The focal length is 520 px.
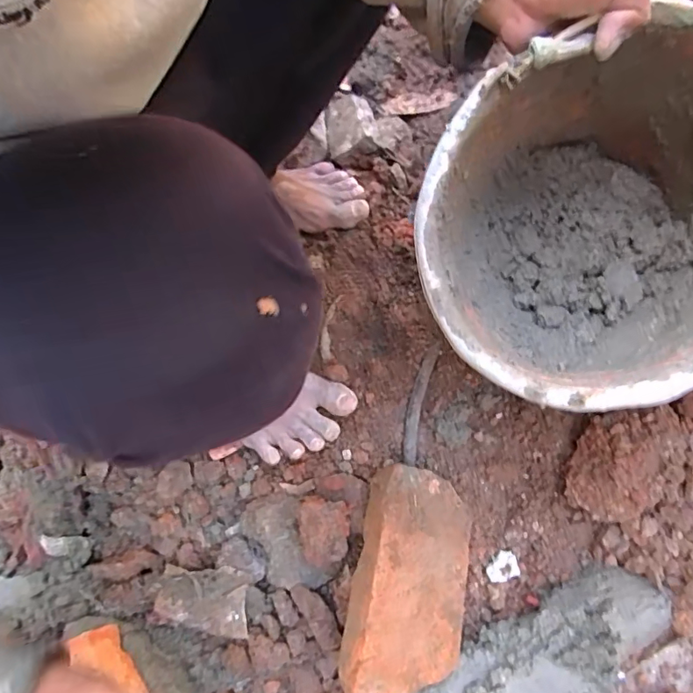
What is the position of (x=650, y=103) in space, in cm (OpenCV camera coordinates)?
(24.8, -19.4, 40.5)

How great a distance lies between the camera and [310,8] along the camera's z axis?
452 millimetres

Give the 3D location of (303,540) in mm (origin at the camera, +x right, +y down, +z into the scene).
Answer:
(-38, 194, 506)

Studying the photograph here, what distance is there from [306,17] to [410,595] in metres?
0.489

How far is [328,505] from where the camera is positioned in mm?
480

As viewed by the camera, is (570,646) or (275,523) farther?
(275,523)

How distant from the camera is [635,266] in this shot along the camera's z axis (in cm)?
46.3

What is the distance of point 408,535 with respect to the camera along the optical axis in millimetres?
444

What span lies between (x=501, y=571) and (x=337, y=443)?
0.209 m

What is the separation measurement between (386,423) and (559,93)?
33.5 cm

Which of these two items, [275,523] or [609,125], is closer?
[609,125]

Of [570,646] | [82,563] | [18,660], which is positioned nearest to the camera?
[18,660]

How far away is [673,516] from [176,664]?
19.37 inches

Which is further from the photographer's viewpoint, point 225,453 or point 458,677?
point 225,453

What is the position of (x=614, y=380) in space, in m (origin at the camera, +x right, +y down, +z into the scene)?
(0.207, 0.027, 0.369)

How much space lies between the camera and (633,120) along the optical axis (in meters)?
0.430

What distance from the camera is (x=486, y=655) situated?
43.2 cm

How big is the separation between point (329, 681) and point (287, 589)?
0.094 m

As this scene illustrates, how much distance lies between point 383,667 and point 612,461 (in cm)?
27.2

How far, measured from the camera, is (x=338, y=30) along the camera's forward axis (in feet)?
1.583

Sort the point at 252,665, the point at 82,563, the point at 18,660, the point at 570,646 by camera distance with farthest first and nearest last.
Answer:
the point at 82,563, the point at 252,665, the point at 570,646, the point at 18,660

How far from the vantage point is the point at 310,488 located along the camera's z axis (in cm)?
53.4

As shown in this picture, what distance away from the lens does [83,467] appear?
548 mm
